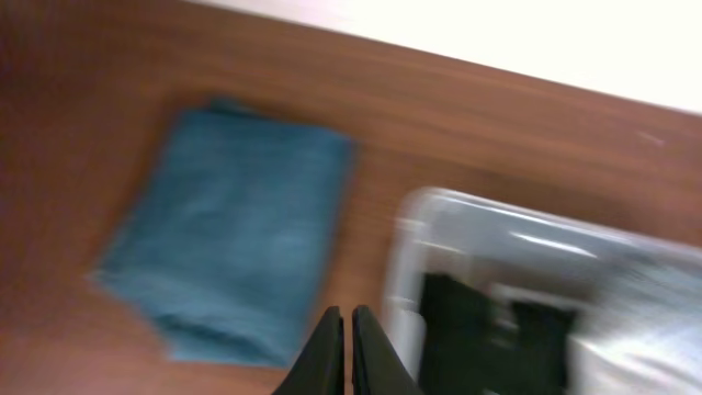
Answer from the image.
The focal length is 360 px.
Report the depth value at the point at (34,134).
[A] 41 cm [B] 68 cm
[A] 41 cm
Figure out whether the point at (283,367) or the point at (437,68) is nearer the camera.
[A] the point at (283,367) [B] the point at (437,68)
[A] the point at (283,367)
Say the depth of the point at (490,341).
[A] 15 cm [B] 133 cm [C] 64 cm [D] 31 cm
[D] 31 cm
